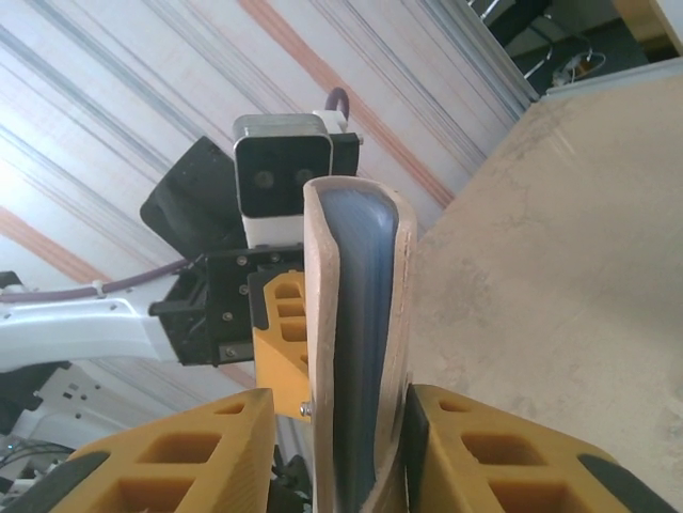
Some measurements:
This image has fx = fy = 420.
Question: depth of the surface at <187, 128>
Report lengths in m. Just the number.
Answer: 0.689

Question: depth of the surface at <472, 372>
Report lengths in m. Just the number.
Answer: 0.475

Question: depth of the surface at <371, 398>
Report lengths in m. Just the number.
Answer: 0.080

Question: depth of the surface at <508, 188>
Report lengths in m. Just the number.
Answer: 0.659

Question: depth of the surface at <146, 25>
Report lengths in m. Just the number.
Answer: 0.641

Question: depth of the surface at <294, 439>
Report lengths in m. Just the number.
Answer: 0.676

